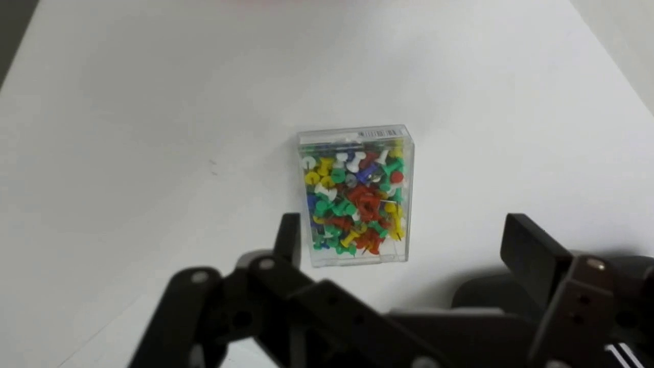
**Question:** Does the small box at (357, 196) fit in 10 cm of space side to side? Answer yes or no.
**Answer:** yes

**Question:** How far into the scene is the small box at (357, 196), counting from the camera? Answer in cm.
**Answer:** 23.1

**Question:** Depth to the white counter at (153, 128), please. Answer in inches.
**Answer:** 8.9

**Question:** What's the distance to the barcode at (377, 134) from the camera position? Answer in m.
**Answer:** 0.222

